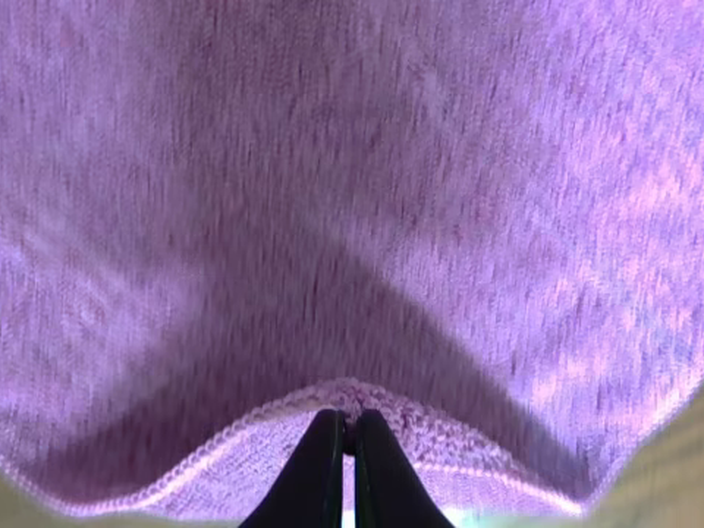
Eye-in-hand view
distance from camera to the surface at 361,264, in cm?
12.9
What's the depth to the surface at 583,28, in cm?
12.8
Distance of the surface at 703,65 from the lens, in cm?
13.5
